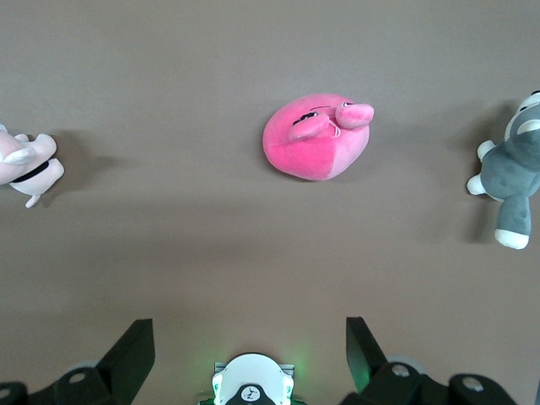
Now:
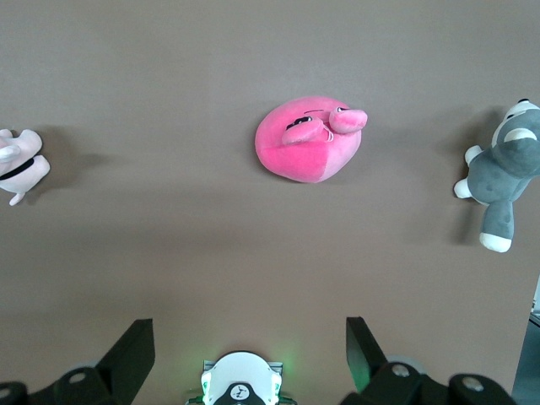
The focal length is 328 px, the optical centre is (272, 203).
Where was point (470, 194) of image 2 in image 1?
[484, 190]
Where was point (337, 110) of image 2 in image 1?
[343, 105]
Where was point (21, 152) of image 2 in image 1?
[36, 154]
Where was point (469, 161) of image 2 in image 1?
[482, 156]
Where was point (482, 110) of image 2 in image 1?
[493, 104]
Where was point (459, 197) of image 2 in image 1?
[472, 193]
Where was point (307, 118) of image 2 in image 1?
[313, 114]
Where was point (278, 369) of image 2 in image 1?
[290, 372]
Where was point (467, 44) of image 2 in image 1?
[476, 37]
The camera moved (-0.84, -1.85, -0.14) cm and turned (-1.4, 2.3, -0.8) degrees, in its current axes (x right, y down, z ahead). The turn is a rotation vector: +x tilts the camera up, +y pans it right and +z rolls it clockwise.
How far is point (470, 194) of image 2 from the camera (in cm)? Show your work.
Same point in image 1: (484, 190)
Lens distortion: small
Corrected for the turn = (484, 190) rotated by (1.4, -2.3, 0.8) degrees = (466, 185)
Shift in y = 185 - 194 = -9 px, too small to triangulate
Estimated depth ≈ 66.2 cm
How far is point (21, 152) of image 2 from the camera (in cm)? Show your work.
Same point in image 1: (36, 154)
Lens distortion: small
Corrected for the turn = (36, 154) rotated by (1.4, -2.3, 0.8) degrees = (15, 141)
Shift in y = 141 - 152 = -11 px
Pixels from centre = 141 - 203 = -62 px
Depth = (focal length × move down - pixels from centre × move ahead) / shift = (328 × (-1.85) - (-62) × (-0.14)) / (-11) = (-606.8 - 8.68) / (-11) = -615.48 / (-11) = 56.0 cm
